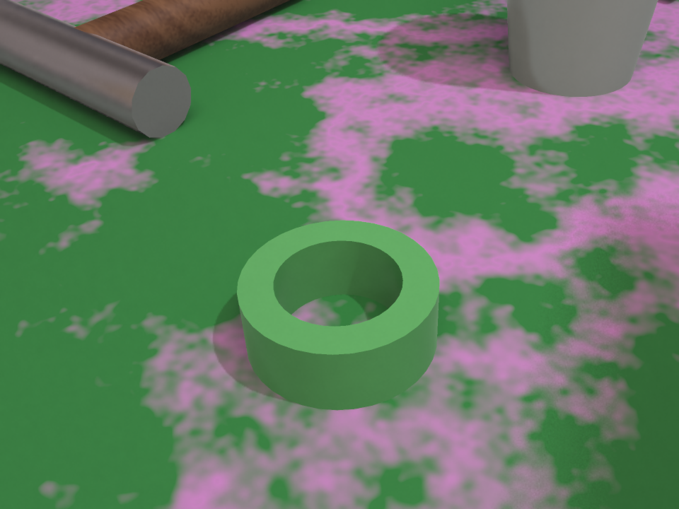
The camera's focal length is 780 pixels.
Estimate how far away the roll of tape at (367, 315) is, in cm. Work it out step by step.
True span ≈ 4.7 cm
Opposite edges: (240, 315), (437, 315)
Apparent span = 437 - 240 = 197 px
Distance from the camera = focal length * true span / apparent span = 780 * 4.7 / 197 = 18.6 cm
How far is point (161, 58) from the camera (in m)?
0.333
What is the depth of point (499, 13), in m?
0.363
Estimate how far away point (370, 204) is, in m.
0.250
